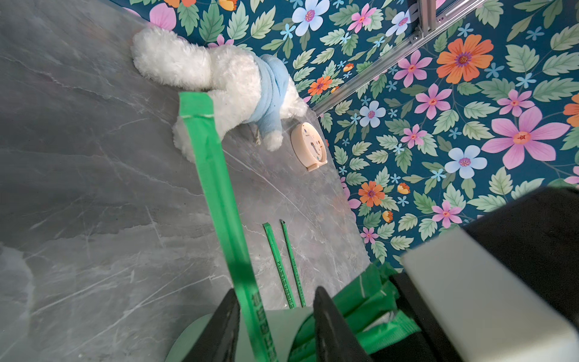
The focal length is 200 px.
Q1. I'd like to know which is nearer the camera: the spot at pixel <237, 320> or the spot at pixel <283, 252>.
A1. The spot at pixel <237, 320>.

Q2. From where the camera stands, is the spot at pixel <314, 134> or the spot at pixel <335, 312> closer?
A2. The spot at pixel <335, 312>.

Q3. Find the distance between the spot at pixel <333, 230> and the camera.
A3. 55.9 cm.

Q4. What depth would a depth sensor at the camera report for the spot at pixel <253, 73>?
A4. 31.5 cm.

